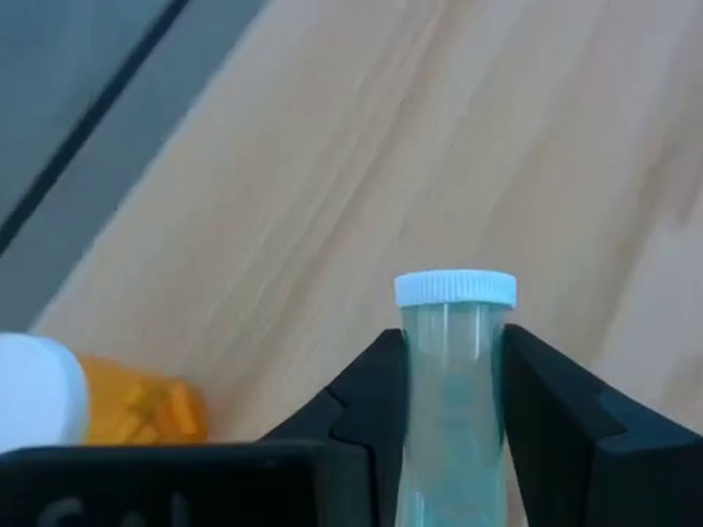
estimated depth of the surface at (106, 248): 8.5 inches.
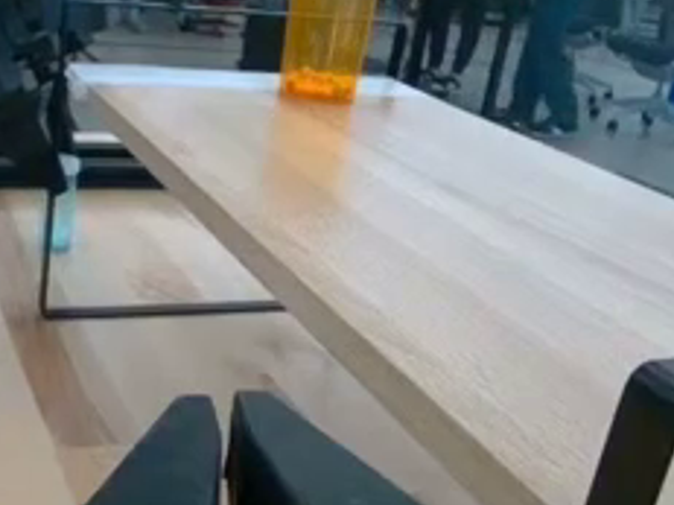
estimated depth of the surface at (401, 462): 18.1 inches.
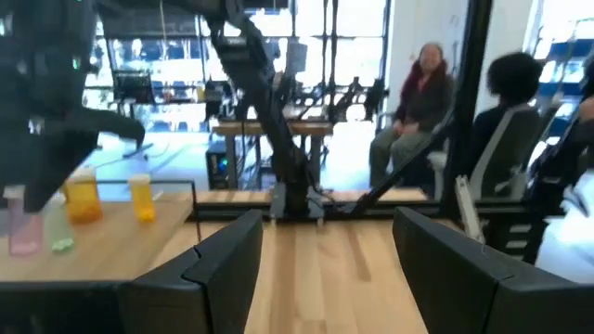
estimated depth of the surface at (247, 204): 30.1 inches.
